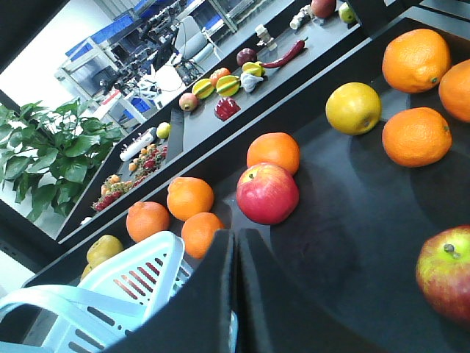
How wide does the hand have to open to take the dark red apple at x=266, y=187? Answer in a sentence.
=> The width of the dark red apple at x=266, y=187 is 9 centimetres.
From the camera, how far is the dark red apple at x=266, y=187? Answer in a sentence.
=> The dark red apple at x=266, y=187 is at a depth of 53 centimetres.
